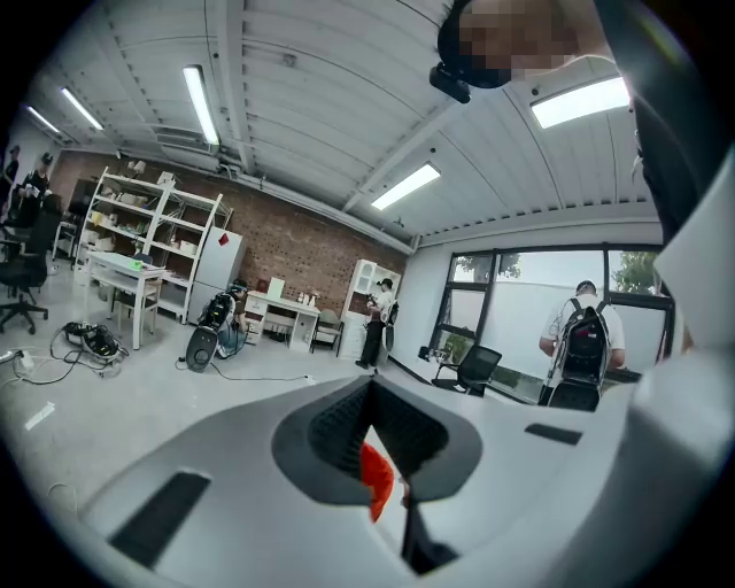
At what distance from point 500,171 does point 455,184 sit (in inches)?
22.80

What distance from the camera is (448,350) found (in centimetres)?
284.3

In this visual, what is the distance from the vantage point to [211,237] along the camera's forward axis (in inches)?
74.18

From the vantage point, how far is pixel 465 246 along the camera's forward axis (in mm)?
2909

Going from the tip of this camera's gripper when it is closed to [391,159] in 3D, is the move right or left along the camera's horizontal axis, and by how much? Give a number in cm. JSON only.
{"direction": "right", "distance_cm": 23.4}

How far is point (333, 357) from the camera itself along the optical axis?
282.7 cm

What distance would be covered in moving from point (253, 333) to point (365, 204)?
2.882m

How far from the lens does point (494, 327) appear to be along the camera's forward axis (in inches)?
89.60

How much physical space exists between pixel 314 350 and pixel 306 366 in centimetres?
67.2

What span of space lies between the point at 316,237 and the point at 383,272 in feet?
4.925

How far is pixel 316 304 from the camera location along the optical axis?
10.549 ft

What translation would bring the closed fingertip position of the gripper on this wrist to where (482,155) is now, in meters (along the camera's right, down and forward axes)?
(1.142, -1.430, 1.176)

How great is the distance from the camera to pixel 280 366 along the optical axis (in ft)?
6.254

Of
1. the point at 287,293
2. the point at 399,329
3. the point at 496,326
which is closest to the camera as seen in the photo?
the point at 496,326

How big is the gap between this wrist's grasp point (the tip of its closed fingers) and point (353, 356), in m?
3.083

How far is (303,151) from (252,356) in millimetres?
2798

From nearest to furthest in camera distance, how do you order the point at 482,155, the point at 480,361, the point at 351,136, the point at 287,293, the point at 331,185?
the point at 482,155, the point at 351,136, the point at 480,361, the point at 331,185, the point at 287,293

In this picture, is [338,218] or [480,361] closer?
[480,361]

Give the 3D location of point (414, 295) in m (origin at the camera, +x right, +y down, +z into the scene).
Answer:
(0.980, 0.081, 3.671)

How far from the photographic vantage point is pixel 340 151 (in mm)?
1809

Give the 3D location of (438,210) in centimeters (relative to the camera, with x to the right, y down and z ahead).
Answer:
(113.1, -132.6, 256.3)

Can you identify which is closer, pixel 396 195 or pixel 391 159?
pixel 391 159

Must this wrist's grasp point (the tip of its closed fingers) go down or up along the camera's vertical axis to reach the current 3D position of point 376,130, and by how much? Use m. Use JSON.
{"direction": "up", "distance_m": 1.731}

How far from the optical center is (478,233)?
2.477 m

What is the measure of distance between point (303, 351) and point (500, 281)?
3334mm

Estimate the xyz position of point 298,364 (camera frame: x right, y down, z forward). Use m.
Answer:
(-0.951, 0.982, 2.143)

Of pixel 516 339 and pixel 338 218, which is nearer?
pixel 516 339
